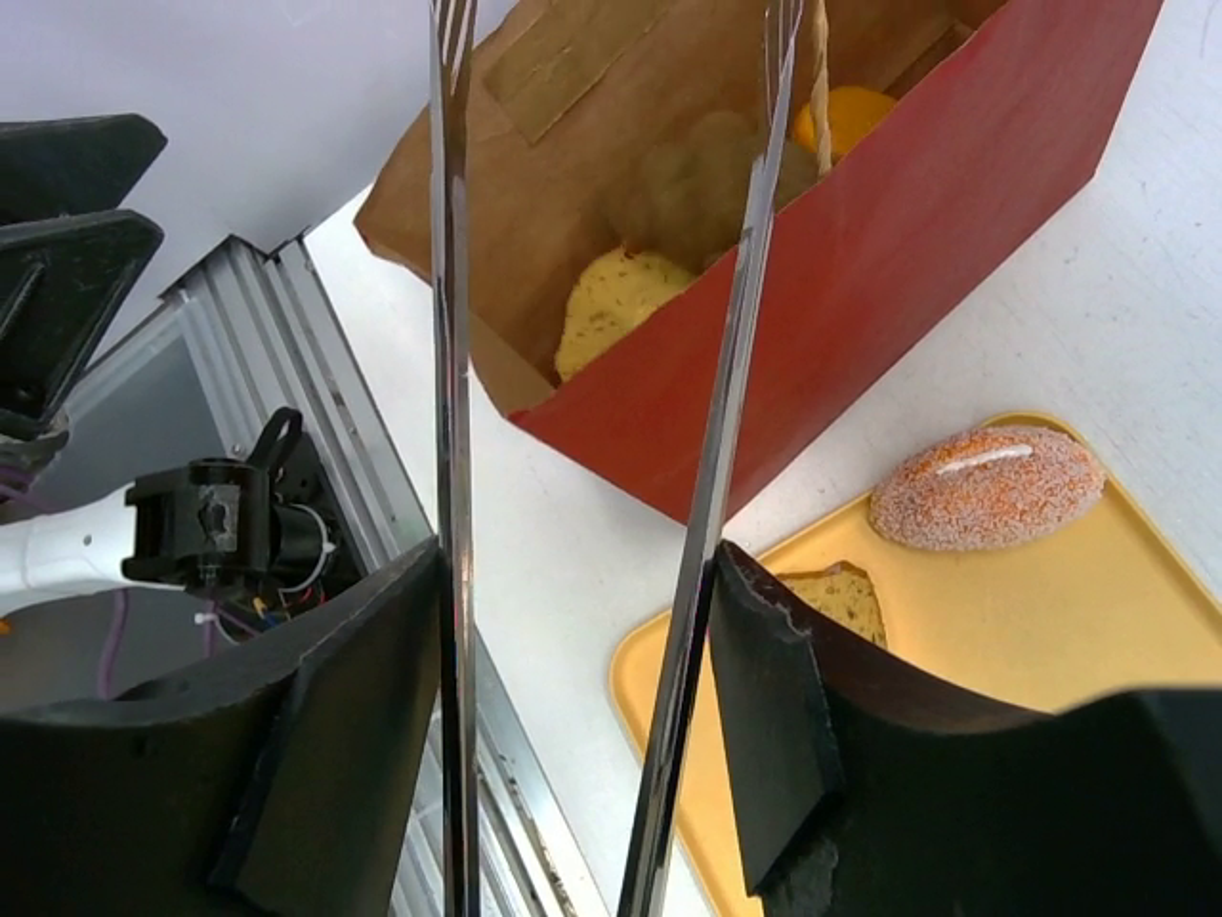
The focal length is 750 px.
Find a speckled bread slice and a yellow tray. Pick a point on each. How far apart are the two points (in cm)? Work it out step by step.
Speckled bread slice: at (990, 488), depth ≈ 38.1 cm
Yellow tray: at (1083, 612), depth ≈ 39.6 cm
Offset across the image ≈ 8.9 cm
Depth offset = 39.6 − 38.1 = 1.5 cm
Distance = √(offset across the image² + depth offset²) = √(8.9² + 1.5²) = 9.0 cm
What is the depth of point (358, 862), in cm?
9.5
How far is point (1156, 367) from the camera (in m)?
0.409
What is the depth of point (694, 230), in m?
0.407
